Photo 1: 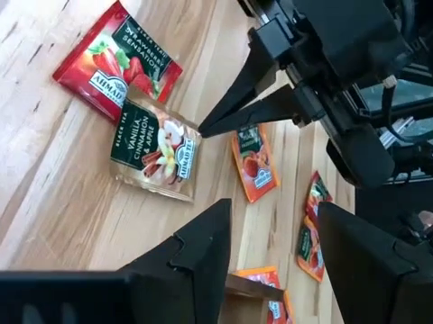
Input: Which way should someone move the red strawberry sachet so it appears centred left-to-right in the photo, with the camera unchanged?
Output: right
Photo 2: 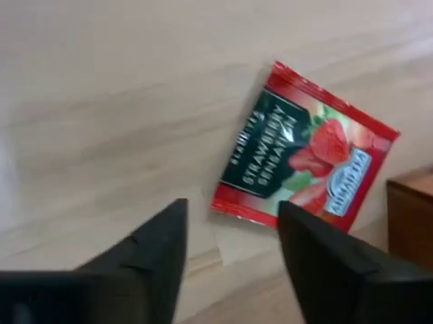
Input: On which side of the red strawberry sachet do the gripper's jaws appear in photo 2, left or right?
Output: left
